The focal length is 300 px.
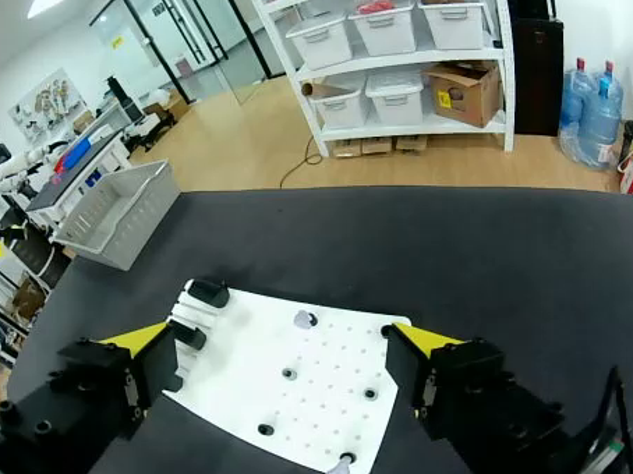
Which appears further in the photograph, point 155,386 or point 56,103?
point 56,103

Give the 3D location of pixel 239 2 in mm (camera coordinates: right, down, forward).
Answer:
(-838, -2742, 2543)

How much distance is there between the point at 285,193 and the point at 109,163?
2716mm

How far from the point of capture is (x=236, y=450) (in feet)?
0.737

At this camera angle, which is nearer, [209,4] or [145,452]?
[145,452]

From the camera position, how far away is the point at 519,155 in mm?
1304

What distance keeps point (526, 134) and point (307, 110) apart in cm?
135.7

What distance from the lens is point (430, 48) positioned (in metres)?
1.114

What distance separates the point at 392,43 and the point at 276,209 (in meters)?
1.172

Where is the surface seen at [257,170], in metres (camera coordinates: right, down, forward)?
(-0.411, -0.463, 1.999)

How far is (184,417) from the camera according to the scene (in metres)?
0.259

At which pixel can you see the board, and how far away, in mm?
(296, 381), 257 mm

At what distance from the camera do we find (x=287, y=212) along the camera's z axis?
0.426m

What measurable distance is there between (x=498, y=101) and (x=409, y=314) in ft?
5.281

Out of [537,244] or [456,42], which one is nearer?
[537,244]

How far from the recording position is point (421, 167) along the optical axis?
4.913 ft

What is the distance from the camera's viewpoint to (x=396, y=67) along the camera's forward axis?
1.441 m

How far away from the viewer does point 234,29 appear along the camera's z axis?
9.328 ft
